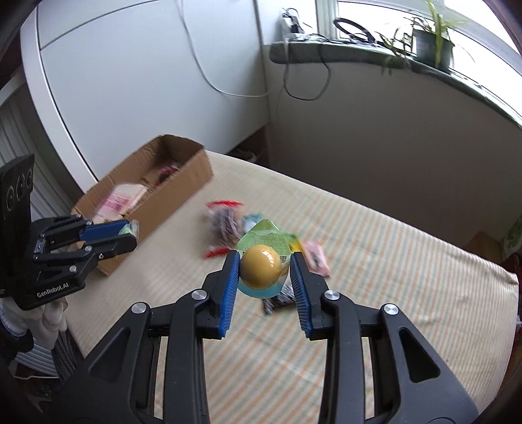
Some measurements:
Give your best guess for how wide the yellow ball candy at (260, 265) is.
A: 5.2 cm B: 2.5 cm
B
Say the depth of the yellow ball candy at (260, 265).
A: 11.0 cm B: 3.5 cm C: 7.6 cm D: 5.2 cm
A
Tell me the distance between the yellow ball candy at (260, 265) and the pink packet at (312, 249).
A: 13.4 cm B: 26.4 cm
A
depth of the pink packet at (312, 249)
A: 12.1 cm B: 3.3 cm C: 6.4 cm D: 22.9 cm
D
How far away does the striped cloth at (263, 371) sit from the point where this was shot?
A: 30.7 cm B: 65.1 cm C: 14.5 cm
C
